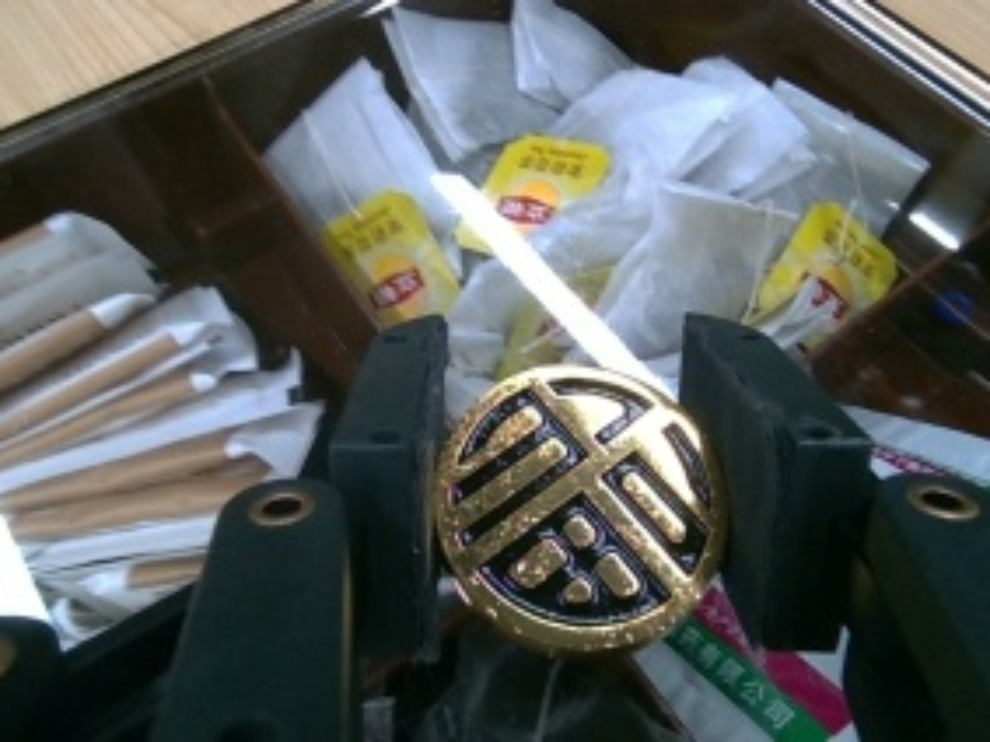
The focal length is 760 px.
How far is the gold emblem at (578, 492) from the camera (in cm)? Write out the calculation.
Physical size ≈ 3.1 cm
Opposite edges: (578, 369), (578, 652)
Apparent size = 652 - 369 = 283 px
Depth = focal length · physical size / apparent size = 760 · 3.1 / 283 = 8.3 cm
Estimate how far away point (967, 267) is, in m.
0.169
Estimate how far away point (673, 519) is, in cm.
8.2
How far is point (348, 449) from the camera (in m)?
0.072
